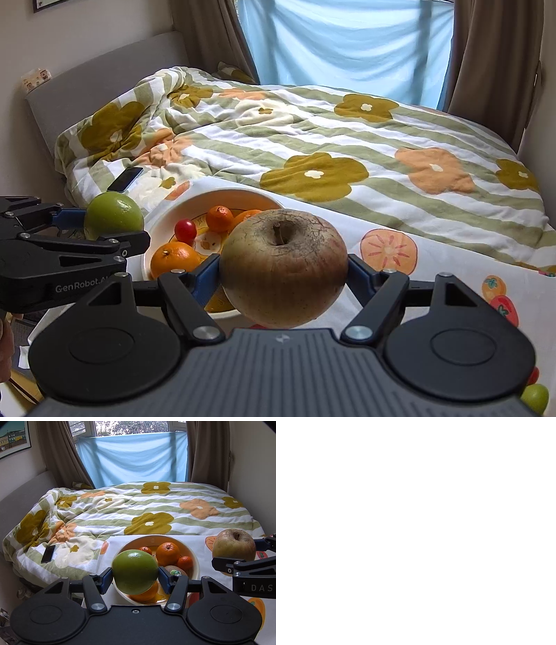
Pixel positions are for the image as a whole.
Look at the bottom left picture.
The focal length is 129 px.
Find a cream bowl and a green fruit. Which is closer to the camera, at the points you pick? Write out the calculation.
Cream bowl: at (194, 557), depth ≈ 27.5 cm
Green fruit: at (134, 572), depth ≈ 12.3 cm
Depths: 12.3 < 27.5
Answer: green fruit
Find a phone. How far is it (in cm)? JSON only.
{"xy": [48, 553], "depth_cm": 63.4}
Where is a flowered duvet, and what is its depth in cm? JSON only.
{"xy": [155, 507], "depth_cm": 85.7}
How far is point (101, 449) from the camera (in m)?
1.202
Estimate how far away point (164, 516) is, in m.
0.758
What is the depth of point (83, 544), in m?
0.674
